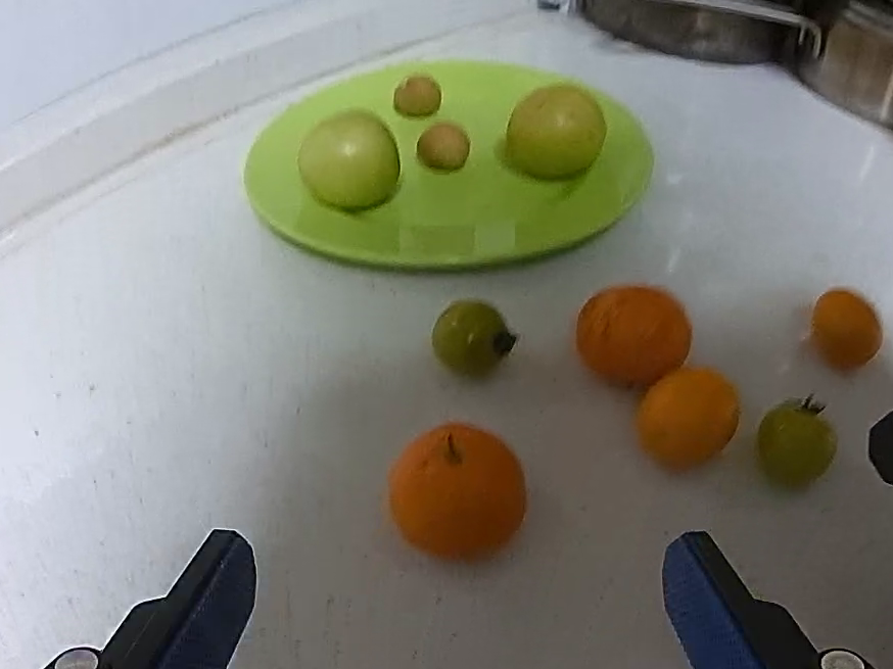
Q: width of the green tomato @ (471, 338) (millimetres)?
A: 29
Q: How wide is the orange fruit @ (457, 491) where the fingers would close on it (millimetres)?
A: 40
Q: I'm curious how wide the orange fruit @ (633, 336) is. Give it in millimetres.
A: 43
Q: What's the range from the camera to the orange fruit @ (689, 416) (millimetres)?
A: 195
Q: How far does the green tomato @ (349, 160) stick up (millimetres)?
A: 50
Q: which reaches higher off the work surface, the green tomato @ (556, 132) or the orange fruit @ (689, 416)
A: green tomato
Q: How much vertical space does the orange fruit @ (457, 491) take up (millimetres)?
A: 36
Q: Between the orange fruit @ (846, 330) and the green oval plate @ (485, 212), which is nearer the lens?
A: orange fruit
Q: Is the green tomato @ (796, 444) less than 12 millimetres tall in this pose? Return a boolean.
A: false
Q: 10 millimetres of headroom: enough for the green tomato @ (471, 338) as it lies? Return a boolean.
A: false
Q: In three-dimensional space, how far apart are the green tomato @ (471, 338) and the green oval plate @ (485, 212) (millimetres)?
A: 102
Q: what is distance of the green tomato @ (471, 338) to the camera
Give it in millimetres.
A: 227
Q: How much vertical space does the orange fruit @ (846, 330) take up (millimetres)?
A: 27
